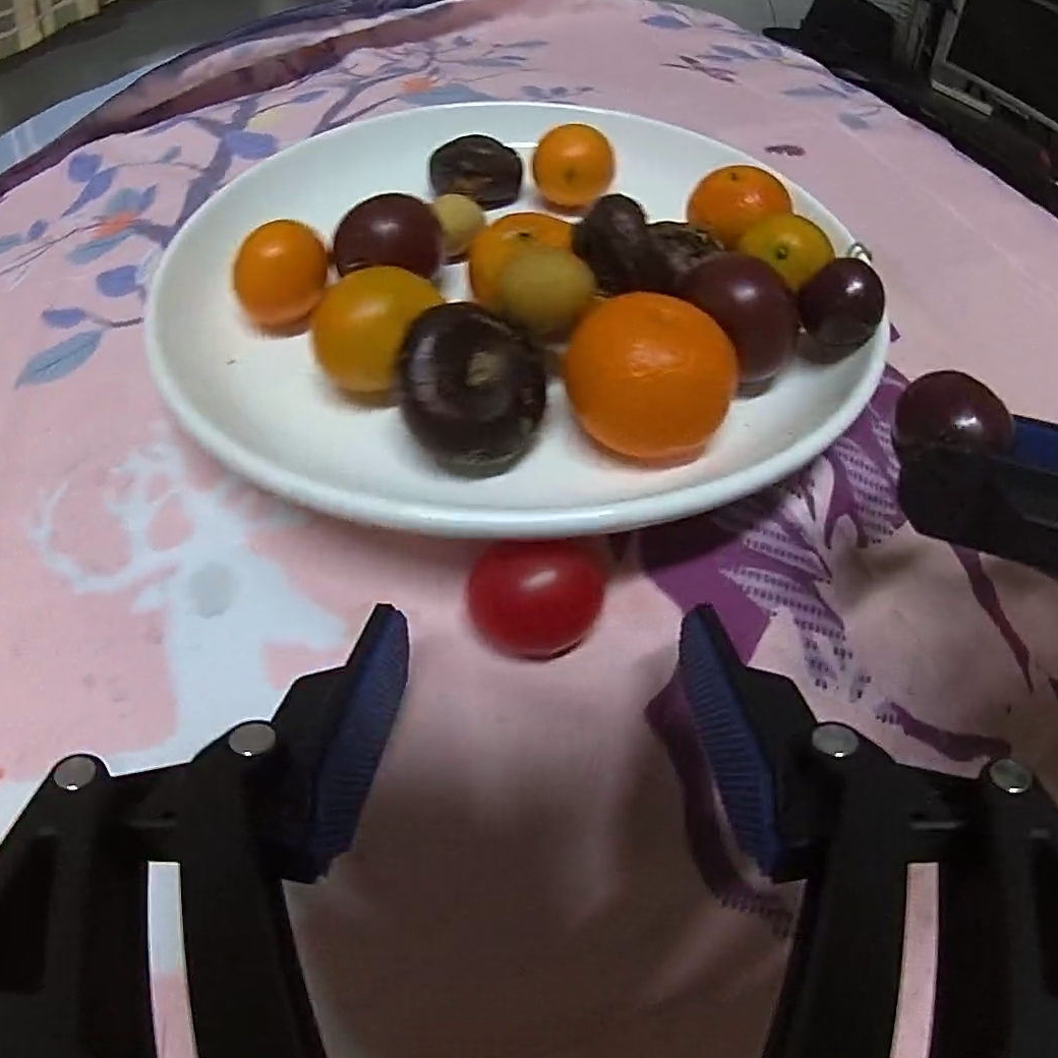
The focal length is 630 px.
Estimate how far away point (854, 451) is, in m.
0.18
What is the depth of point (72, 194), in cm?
29.2
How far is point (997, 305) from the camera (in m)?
0.25
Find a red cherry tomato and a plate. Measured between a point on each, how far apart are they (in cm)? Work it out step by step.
Red cherry tomato: at (538, 597), depth: about 13.1 cm
Plate: at (195, 366), depth: about 16.7 cm
Difference across the image: about 11.8 cm
Depth difference = 16.7 - 13.1 = 3.6 cm
Distance = sqrt(difference across the image^2 + depth difference^2) = sqrt(11.8^2 + 3.6^2) = 12.3 cm
